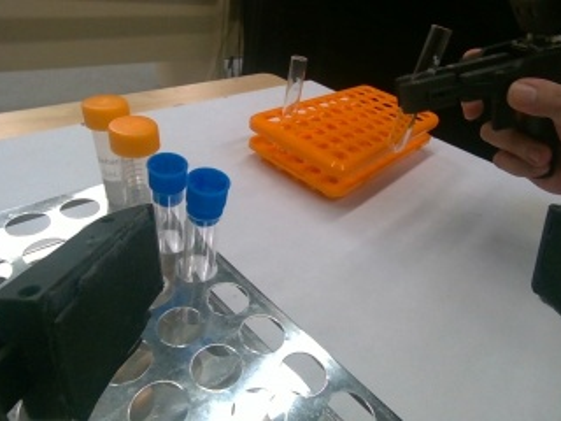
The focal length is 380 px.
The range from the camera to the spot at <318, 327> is 10.1 in.
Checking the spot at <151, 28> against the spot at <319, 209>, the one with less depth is the spot at <319, 209>.
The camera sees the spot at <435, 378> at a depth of 9.3 in.
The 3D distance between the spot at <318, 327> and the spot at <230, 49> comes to 69.7 in.
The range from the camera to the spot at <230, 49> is 70.8 in.
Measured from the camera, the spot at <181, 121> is 18.5 in away.
